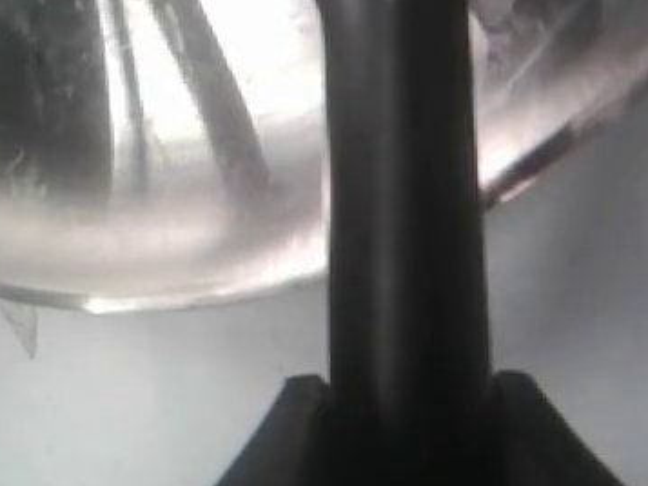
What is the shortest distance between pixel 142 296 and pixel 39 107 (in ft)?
0.12

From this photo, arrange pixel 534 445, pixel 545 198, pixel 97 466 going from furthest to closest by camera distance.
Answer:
pixel 97 466, pixel 545 198, pixel 534 445

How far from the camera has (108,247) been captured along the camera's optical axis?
0.510ft

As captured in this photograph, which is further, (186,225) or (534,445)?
(186,225)

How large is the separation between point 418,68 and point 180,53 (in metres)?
0.06

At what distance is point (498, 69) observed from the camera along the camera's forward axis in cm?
12.5

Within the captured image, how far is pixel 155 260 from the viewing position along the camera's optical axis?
0.15 m

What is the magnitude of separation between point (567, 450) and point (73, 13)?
0.11m

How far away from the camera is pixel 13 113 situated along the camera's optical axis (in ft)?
0.52

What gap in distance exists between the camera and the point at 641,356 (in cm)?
12.9

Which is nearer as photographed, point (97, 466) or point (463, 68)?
point (463, 68)

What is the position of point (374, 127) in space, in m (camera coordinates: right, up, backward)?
(0.006, 0.013, -0.100)

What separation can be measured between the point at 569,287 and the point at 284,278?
0.148 ft

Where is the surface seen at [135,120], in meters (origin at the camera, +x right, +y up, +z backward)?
(-0.031, 0.020, -0.151)

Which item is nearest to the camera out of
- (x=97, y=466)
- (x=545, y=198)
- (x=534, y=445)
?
(x=534, y=445)

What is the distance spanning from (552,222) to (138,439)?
0.09m

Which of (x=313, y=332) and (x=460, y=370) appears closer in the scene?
(x=460, y=370)

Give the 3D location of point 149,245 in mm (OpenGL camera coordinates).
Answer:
(-29, 0, -153)

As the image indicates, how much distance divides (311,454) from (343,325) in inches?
0.59

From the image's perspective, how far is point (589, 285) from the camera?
0.427 feet

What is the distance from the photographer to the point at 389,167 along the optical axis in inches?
3.93

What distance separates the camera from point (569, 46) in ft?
0.40

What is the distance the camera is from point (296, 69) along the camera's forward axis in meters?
0.14
